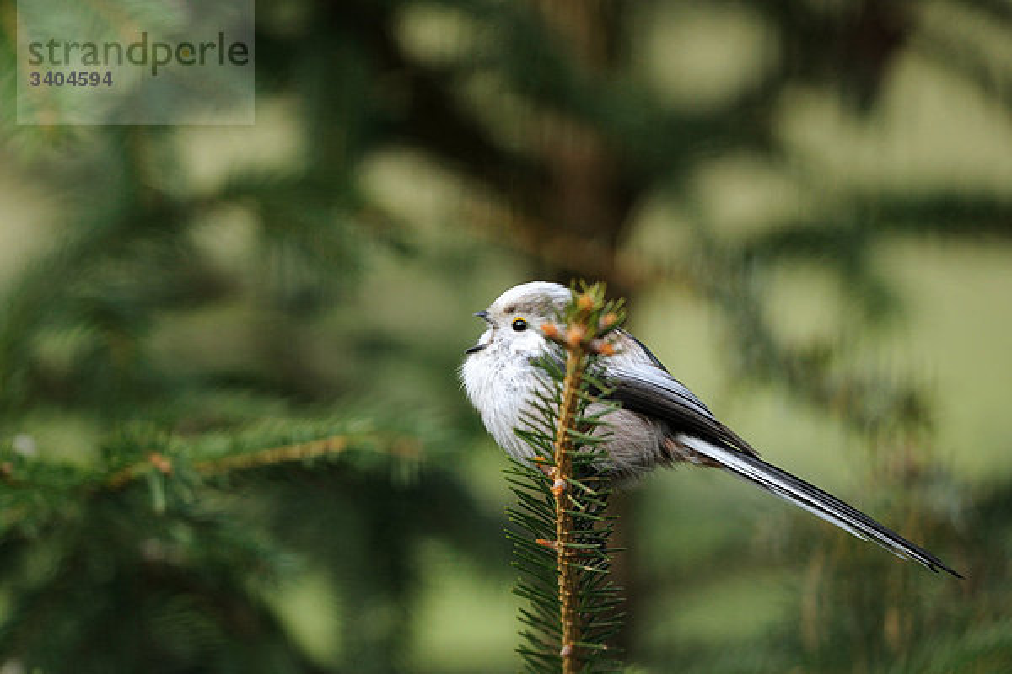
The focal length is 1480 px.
Q1. For this image, determine the depth of pixel (120, 179). (Unit: cm) Just the number.
A1. 56.6

Q2. For this image, determine the depth of the bird at (636, 417). (Unit: cm) Just the number.
A2. 40.1

Q3. For this image, determine the depth of the conifer twig at (250, 459). (Unit: cm) Just the number.
A3. 47.0

Q4. For this image, determine the depth of pixel (44, 288). (Unit: cm) Just the number.
A4. 53.6

Q5. For this image, determine the depth of pixel (575, 88). (Unit: cm) Just the number.
A5. 57.1

Q6. For this image, determine the depth of pixel (921, 417). (Unit: cm) Just the number.
A6. 51.6

